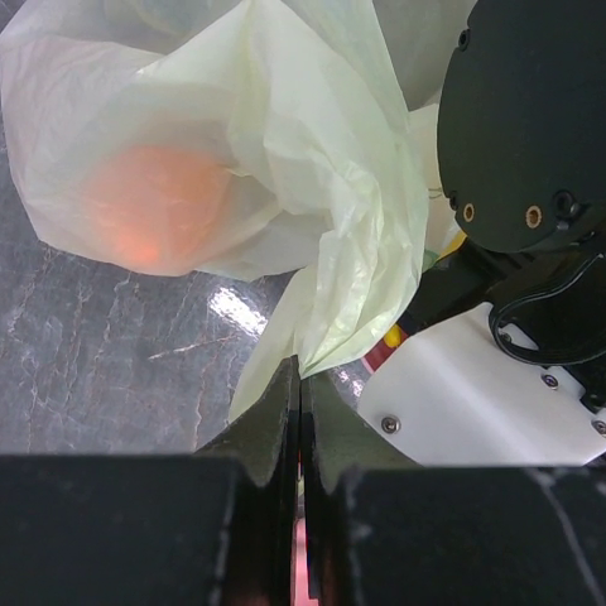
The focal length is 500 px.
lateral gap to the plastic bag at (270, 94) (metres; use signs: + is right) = -0.008
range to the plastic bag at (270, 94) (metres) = 0.131
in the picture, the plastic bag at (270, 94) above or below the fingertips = above
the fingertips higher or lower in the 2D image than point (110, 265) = lower
